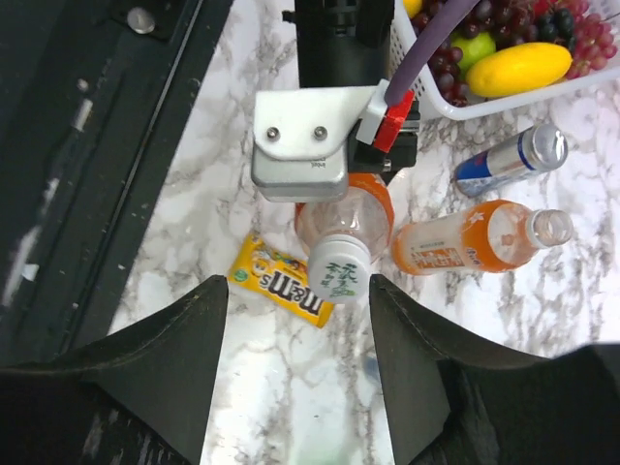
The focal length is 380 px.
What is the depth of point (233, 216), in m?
0.44
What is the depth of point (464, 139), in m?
0.54
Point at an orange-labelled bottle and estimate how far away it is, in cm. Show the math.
Position in the image: (496, 236)
Endpoints: (473, 207), (491, 271)
Size in the image = sqrt((491 - 473)^2 + (271 - 207)^2) = 66 px
Physical size: about 5.7 cm
Depth = focal length * physical size / size in the image = 380 * 5.7 / 66 = 32.8 cm
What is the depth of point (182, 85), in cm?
44.6
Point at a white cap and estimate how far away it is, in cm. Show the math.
Position in the image: (339, 262)
Endpoints: (339, 234), (339, 302)
Size in the image = 302 - 234 = 68 px
Physical size: about 3.2 cm
Depth = focal length * physical size / size in the image = 380 * 3.2 / 68 = 17.9 cm
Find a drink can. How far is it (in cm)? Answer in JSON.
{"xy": [537, 150], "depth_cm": 39.3}
